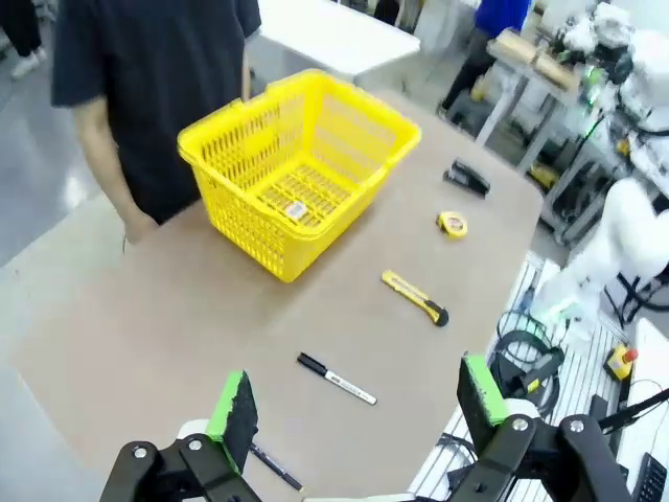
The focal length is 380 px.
Give me the depth of the basket at pixel [304, 178]. Give it in inches. Round it. Answer in JSON.
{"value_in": 31}

I'd like to know which is nearer the camera: the spot at [464, 194] or the spot at [134, 81]. Answer in JSON.
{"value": "spot at [134, 81]"}

From the camera, how far is the spot at [45, 116]? Give it in inches. Round it. Answer in JSON.
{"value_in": 78}

distance camera the spot at [512, 227]
Give it in inches. Round it. Answer in JSON.
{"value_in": 34}

Distance between the spot at [512, 227] and the basket at pixel [304, 178] please
Give it in inches. Round it. Answer in JSON.
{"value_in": 20}

